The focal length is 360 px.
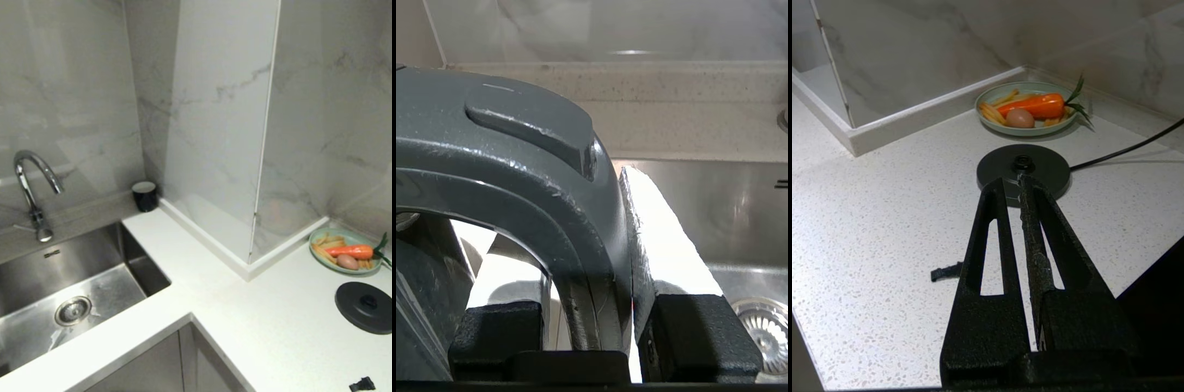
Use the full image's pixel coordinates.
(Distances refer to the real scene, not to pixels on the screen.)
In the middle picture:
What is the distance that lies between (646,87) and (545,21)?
0.13 meters

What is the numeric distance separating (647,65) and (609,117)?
68 millimetres

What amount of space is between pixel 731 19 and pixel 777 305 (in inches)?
14.03

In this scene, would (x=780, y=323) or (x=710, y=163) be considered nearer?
(x=710, y=163)

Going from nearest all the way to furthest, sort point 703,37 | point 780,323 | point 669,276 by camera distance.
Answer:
point 669,276, point 703,37, point 780,323

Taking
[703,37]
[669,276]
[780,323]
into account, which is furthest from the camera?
[780,323]

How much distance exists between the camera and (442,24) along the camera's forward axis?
0.37m

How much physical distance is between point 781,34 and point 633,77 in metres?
0.14

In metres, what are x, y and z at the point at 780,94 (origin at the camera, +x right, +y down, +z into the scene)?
(0.198, -0.108, 0.400)

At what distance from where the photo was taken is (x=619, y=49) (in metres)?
0.38

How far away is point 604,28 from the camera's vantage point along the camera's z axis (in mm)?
365

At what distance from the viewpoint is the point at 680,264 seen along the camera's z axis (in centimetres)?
8.7

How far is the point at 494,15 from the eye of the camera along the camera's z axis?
358mm

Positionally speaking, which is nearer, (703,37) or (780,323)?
(703,37)

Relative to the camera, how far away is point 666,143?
0.39 metres

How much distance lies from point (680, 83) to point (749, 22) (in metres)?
0.08

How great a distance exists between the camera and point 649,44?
1.236 ft

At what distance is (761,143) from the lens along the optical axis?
1.245ft

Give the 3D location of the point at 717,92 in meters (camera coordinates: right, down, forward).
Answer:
(0.135, -0.112, 0.404)

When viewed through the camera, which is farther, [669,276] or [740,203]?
[740,203]

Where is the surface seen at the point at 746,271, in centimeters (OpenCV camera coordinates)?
(20.3, 10.1, 49.2)

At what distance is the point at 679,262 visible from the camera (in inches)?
3.44

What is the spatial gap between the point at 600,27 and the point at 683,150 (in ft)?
0.50
